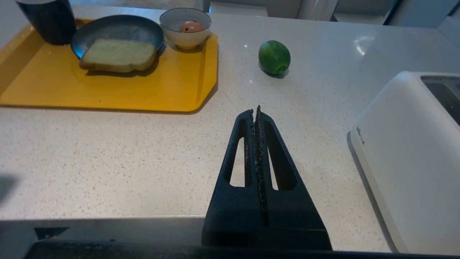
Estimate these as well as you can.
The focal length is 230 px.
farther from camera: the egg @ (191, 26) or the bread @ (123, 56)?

Looks like the egg.

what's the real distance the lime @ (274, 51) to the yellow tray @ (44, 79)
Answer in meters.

Roughly 0.468 meters.

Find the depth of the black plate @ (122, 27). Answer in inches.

22.2 inches from the camera.

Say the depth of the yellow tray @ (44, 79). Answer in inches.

It's roughly 17.8 inches from the lens.

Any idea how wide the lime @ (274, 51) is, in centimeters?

It measures about 6.8 centimeters.

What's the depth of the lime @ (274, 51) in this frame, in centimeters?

It's roughly 49.2 centimeters from the lens.

